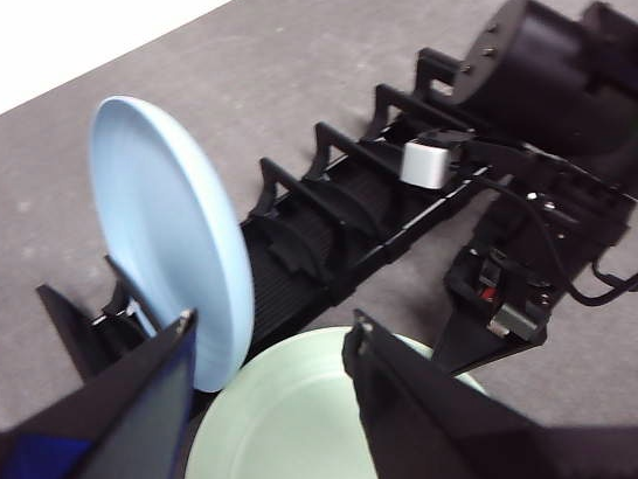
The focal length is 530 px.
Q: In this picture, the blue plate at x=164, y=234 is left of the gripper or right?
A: left
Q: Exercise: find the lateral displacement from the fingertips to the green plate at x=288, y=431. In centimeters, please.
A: 0.9 cm to the right
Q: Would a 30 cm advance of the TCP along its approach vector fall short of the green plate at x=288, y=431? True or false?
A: false
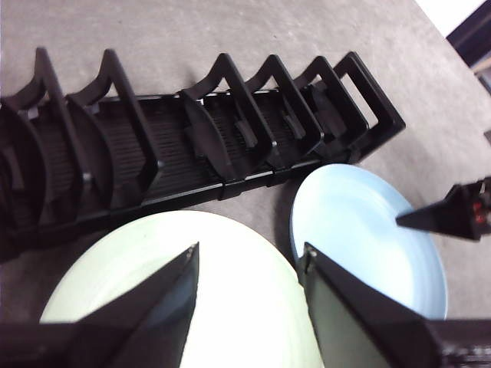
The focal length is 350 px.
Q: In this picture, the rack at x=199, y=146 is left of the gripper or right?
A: left
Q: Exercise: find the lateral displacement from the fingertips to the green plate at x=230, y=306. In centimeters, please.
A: 1.8 cm to the left
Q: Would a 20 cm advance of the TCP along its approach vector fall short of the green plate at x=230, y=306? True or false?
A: false
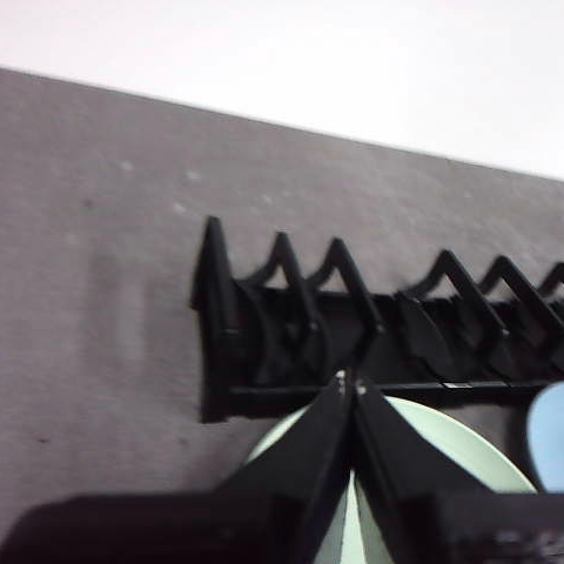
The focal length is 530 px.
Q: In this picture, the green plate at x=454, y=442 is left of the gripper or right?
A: right
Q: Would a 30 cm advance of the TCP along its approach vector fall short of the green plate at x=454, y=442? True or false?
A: false
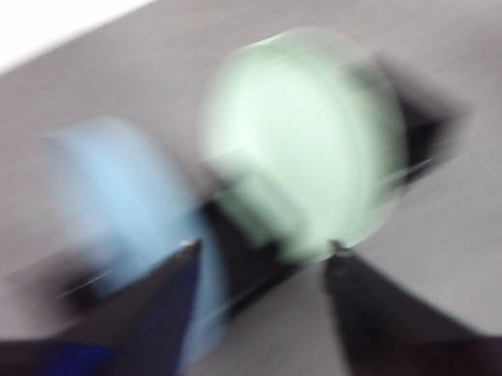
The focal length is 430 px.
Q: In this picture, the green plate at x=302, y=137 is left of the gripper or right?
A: right
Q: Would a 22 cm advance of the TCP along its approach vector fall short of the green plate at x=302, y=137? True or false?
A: true
